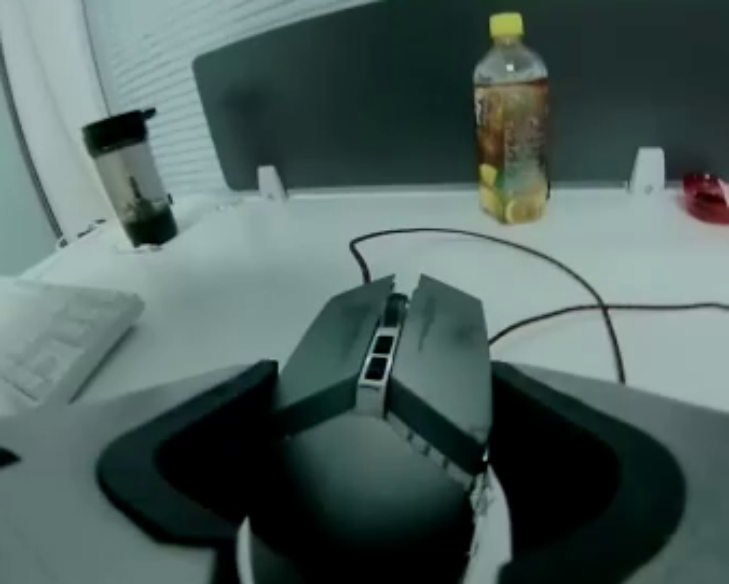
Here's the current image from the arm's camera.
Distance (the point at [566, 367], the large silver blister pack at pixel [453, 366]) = not in frame
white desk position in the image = [225, 276]
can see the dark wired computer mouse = yes
